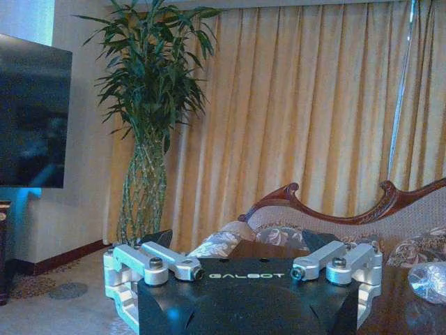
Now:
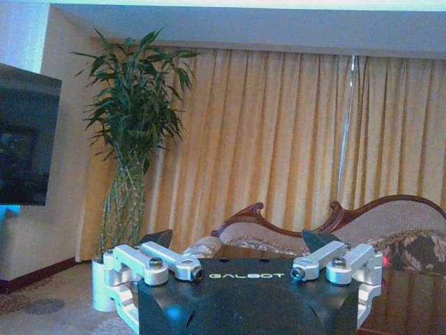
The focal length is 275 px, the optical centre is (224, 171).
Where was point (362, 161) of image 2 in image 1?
[420, 132]
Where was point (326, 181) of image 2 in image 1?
[374, 157]
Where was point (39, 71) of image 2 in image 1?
[50, 43]
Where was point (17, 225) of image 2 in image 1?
[39, 207]
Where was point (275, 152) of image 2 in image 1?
[312, 125]
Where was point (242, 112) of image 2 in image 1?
[273, 80]
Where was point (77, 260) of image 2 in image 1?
[104, 243]
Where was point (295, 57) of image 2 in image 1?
[337, 10]
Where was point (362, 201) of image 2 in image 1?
[419, 180]
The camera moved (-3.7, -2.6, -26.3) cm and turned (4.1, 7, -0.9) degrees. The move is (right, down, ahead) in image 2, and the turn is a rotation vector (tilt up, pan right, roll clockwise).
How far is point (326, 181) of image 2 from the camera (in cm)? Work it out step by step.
Match in image 1: (374, 157)
Lens distortion: small
Corrected for the turn = (374, 157) rotated by (-4.1, -7, 0.9) degrees = (333, 179)
Disparity in x = 333 - 326 = 7 px, too small to triangulate
Estimated depth ≈ 252.5 cm
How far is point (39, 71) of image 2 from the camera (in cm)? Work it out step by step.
Match in image 1: (50, 43)
Lens distortion: small
Corrected for the turn = (50, 43) rotated by (-4.1, -7, 0.9) degrees = (8, 53)
Disparity in x = 8 - 39 = -31 px
Pixels from centre = 8 - 224 = -216 px
Depth = (focal length · move right - pixels from centre · move ahead) / disparity = (275 · (-3.7) - (-216) · (-26.3)) / (-31) = (-1017.5 - 5680.8) / (-31) = -6698.3 / (-31) = 216.1 cm
